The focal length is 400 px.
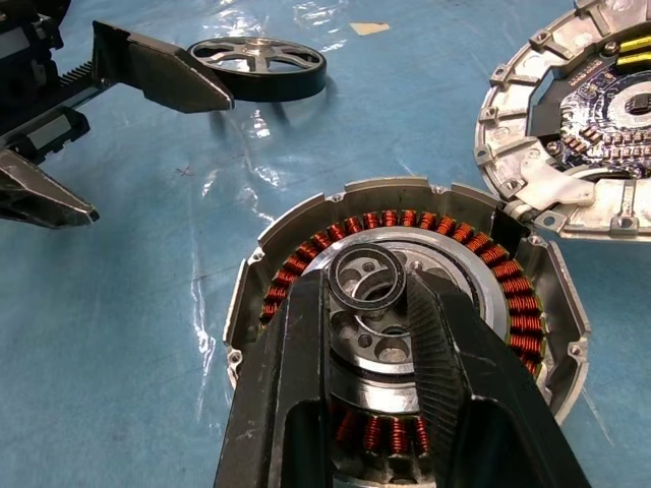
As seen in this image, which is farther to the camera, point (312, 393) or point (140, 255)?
point (140, 255)

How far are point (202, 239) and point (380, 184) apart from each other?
0.099 m

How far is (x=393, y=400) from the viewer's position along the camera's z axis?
9.3 cm

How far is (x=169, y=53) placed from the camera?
0.533ft

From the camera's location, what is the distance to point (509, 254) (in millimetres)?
117

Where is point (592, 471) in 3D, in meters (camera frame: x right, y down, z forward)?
(0.072, 0.060, 0.106)

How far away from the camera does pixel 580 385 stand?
92mm

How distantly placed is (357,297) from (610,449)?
0.081 meters

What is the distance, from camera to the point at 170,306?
166 mm

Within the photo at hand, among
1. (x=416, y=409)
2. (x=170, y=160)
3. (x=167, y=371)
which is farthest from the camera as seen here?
(x=170, y=160)

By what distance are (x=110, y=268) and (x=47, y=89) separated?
8.3 cm

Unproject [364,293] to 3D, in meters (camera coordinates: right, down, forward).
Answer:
(0.012, 0.013, 0.109)

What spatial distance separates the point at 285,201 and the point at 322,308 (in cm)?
12.2

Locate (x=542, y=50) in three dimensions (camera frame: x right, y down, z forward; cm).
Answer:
(7.5, -6.7, 13.4)

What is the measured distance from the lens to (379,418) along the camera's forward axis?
0.298 ft

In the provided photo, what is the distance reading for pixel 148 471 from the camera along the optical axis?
0.125 m

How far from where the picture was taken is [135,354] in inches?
6.05

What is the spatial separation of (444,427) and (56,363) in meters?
0.156

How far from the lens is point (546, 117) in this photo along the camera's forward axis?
127mm

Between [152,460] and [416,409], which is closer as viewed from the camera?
[416,409]

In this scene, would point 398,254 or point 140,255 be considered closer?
point 398,254

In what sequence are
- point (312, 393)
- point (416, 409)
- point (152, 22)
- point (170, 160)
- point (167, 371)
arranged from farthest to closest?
point (152, 22) → point (170, 160) → point (167, 371) → point (416, 409) → point (312, 393)

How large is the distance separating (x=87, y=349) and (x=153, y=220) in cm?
7.1
